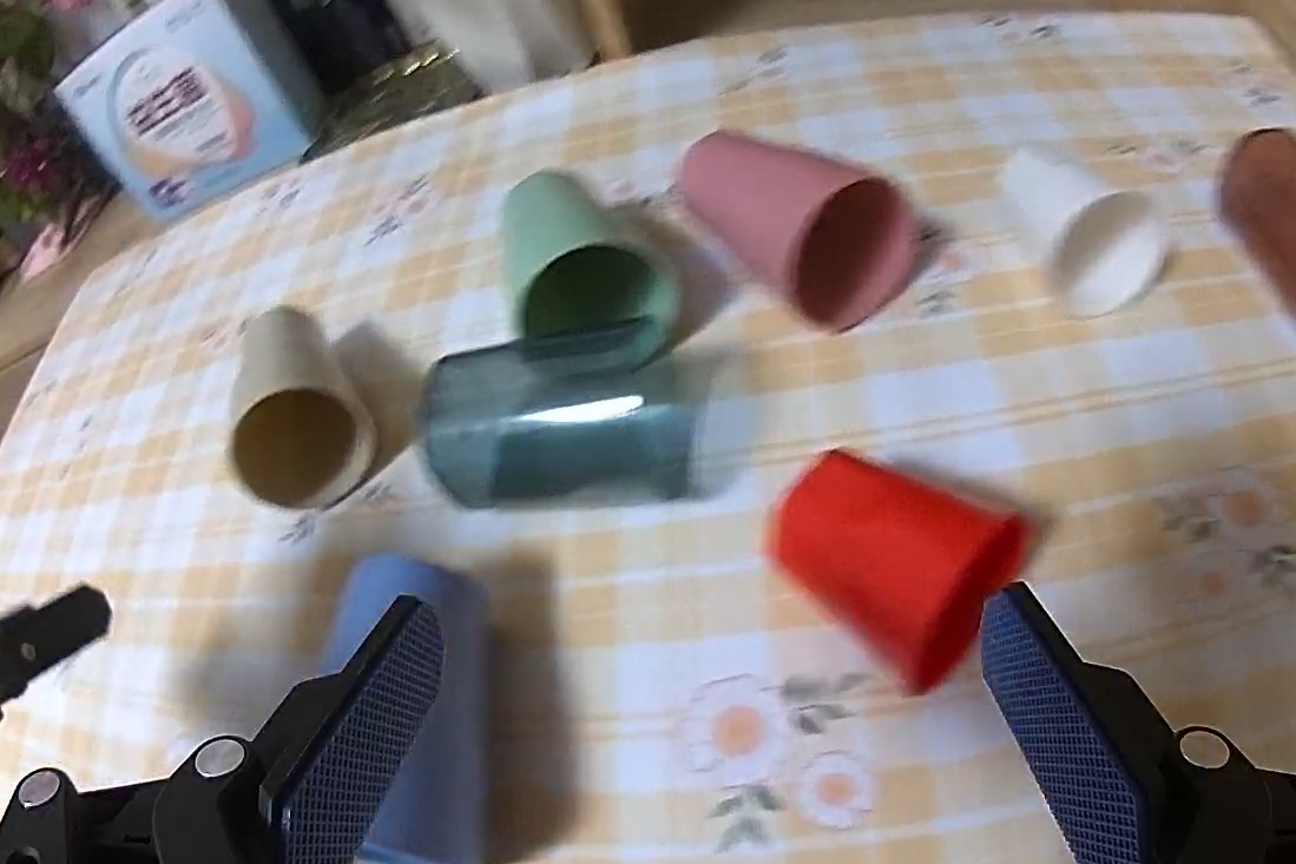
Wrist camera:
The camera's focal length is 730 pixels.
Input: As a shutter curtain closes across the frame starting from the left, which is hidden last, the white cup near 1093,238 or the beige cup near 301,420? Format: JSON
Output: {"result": "the white cup"}
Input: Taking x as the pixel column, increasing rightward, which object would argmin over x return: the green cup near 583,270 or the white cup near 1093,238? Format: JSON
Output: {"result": "the green cup"}
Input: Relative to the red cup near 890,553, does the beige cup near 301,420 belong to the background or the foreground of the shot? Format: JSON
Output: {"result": "the background"}
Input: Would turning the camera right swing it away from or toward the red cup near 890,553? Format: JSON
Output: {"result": "toward"}
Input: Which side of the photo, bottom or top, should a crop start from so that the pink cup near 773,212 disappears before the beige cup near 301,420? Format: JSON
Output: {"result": "top"}
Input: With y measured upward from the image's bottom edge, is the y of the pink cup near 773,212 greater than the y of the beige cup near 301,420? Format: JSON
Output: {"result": "yes"}
